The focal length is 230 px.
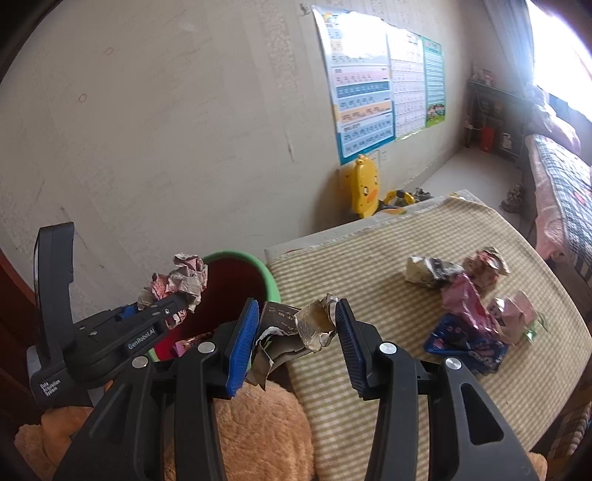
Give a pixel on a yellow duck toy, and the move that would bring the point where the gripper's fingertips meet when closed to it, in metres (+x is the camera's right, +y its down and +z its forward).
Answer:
(365, 188), offset (0.241, -0.251, 0.629)

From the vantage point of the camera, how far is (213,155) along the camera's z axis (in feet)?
1.56

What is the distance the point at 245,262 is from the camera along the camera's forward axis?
1.232 ft

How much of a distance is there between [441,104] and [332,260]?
147.9 centimetres

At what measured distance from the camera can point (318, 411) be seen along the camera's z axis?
0.21m

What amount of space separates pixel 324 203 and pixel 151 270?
0.60 metres

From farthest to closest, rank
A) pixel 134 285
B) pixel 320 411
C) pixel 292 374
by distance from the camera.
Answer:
pixel 134 285, pixel 292 374, pixel 320 411

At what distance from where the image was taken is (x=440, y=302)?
11.15 inches

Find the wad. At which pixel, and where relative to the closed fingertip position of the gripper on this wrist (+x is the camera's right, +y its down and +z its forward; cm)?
(178,281), offset (-11.8, -0.5, 7.3)

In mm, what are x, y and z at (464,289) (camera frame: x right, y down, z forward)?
(219, 53, 234)

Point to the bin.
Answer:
[259,258]

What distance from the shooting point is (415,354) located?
242mm

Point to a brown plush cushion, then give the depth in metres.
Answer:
[252,426], 0.175 metres

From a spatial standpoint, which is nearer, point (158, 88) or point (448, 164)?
point (158, 88)

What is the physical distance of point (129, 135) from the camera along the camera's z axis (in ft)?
1.08

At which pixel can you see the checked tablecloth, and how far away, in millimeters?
(370, 266), 361 millimeters

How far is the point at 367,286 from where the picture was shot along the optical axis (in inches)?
13.17

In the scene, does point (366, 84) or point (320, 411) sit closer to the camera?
point (320, 411)

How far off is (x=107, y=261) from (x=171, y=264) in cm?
17.8

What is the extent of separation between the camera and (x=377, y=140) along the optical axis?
81.7 cm

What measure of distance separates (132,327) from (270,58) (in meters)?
0.61

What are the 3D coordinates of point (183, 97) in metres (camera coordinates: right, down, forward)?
(-0.238, -0.322, 0.359)
